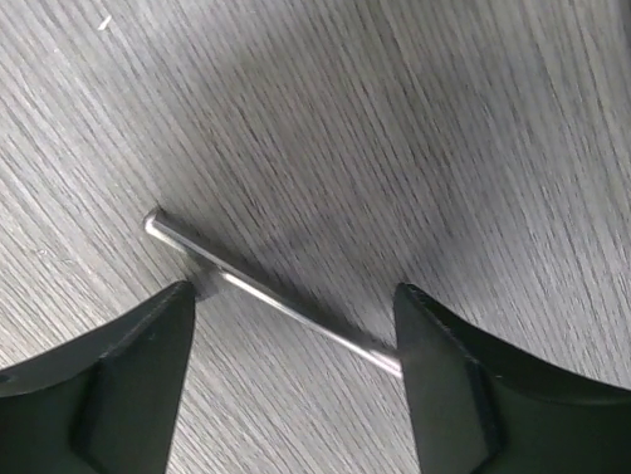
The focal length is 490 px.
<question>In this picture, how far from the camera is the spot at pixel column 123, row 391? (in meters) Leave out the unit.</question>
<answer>0.091</answer>
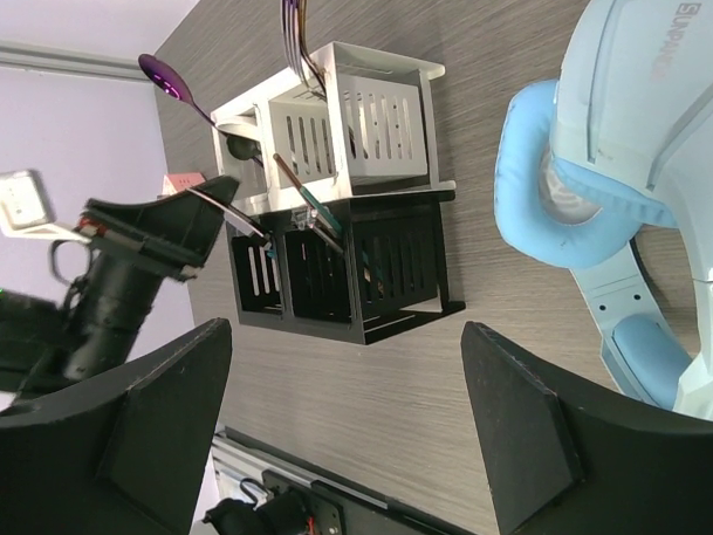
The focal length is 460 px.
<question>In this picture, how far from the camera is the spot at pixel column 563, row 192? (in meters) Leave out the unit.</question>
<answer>0.294</answer>
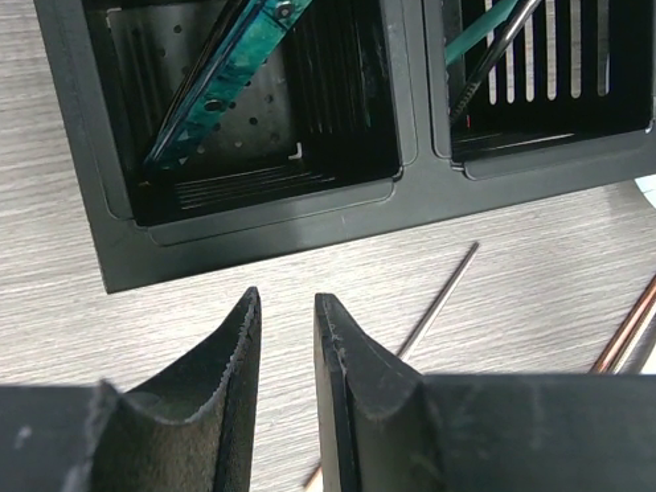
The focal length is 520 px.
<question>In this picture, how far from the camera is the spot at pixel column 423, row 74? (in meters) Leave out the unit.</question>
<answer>0.144</answer>
